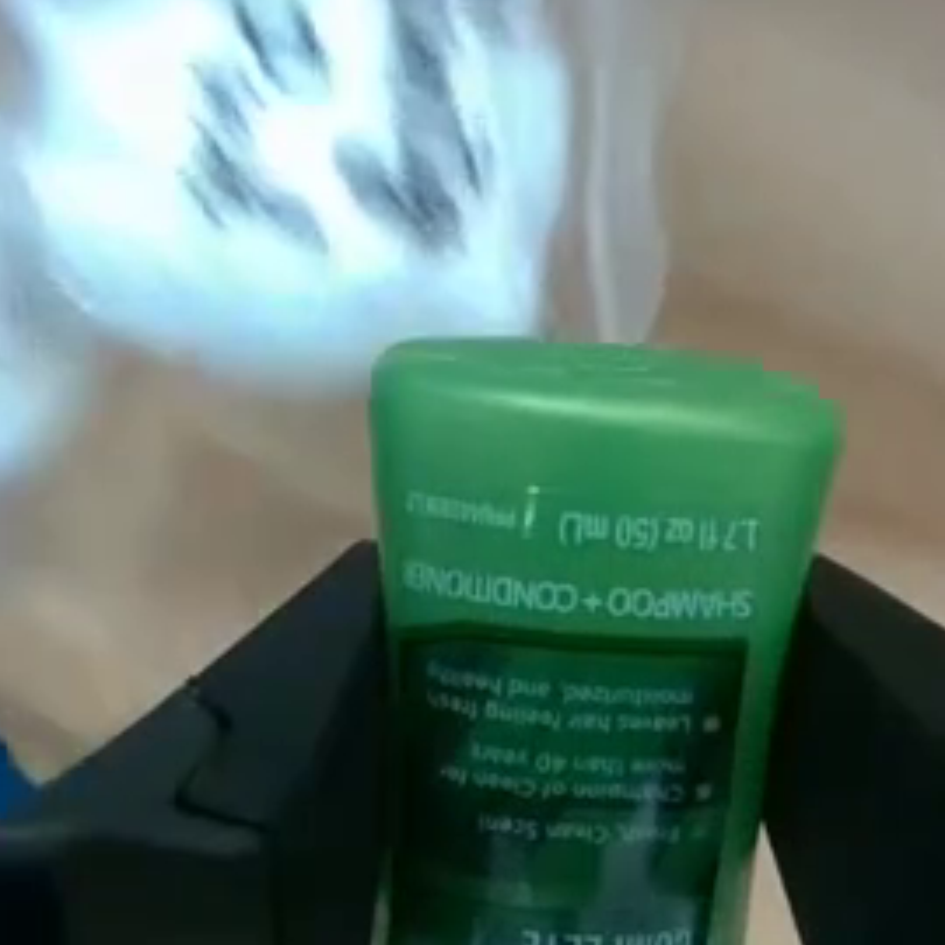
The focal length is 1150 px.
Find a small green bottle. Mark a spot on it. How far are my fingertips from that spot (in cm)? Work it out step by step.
Where the fingertips would meet: pixel (586, 603), depth ≈ 10.9 cm
Small green bottle: pixel (589, 698), depth ≈ 7.7 cm
Forward = object depth − fingertip depth = 7.7 − 10.9 = -3.2 cm
Right of the fingertips ≈ -0.3 cm
Down from the fingertips ≈ 0.1 cm
Straight-line distance = √(forward² + right² + down²) = √((-3.2)² + (-0.3)² + 0.1²) = 3.2 cm
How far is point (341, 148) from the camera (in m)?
0.154
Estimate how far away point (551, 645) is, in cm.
7.8
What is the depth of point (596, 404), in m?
0.075
